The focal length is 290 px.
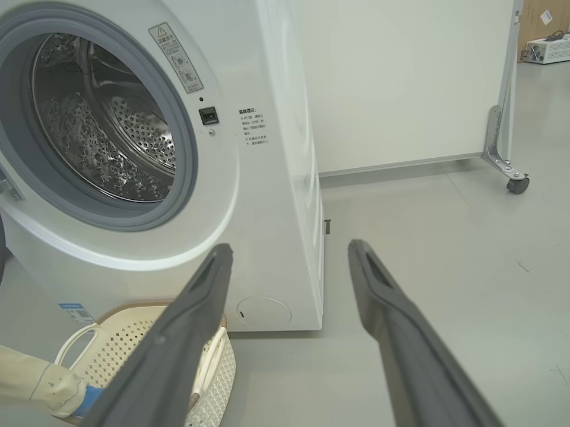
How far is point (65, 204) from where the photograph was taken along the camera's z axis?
0.513 m

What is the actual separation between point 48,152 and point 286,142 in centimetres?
44.1

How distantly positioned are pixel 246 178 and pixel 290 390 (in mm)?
397

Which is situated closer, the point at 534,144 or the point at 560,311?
the point at 560,311

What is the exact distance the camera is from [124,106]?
0.702 metres

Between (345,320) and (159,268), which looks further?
(345,320)

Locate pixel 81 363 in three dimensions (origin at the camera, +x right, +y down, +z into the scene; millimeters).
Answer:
(-369, 272, 530)

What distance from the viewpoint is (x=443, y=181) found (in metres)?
1.034

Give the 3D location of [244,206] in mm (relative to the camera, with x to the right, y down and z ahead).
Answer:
(-61, -10, 442)

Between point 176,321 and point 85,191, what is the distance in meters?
0.588

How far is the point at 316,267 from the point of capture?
0.582 m

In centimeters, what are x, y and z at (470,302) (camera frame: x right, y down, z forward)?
(39.2, 18.8, 61.2)

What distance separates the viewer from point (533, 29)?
224.5cm

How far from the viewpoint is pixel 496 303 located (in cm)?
59.7

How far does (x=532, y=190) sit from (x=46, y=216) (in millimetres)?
1254

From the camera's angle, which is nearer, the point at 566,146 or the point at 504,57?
the point at 504,57

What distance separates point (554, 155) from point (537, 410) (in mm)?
991

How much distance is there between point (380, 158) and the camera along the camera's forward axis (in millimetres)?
1045

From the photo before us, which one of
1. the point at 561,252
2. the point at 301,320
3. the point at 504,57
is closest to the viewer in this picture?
the point at 301,320

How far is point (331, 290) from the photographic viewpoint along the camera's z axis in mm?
717

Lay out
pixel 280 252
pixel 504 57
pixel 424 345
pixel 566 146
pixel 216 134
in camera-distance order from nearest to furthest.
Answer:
1. pixel 424 345
2. pixel 216 134
3. pixel 280 252
4. pixel 504 57
5. pixel 566 146

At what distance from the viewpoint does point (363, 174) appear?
3.935ft

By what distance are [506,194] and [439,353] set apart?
1.057 meters
